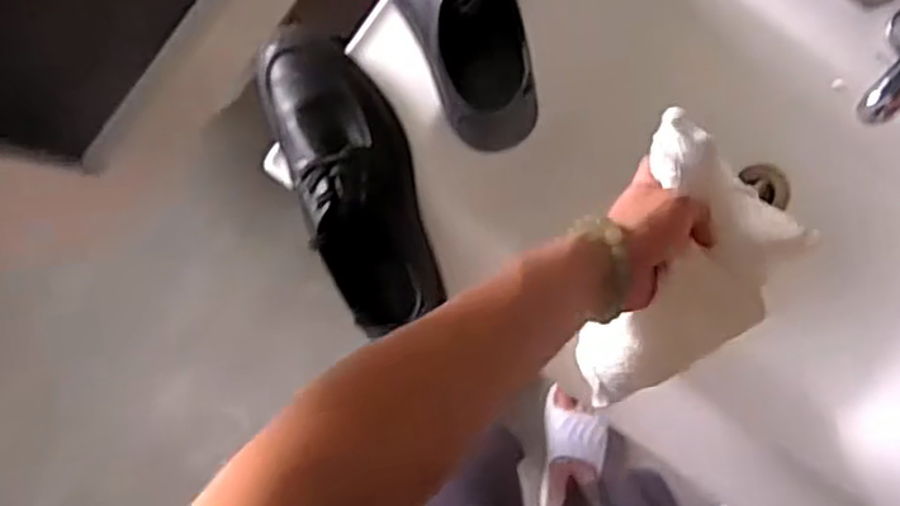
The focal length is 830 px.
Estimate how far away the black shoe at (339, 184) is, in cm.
67.0
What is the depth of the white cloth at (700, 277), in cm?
62.3
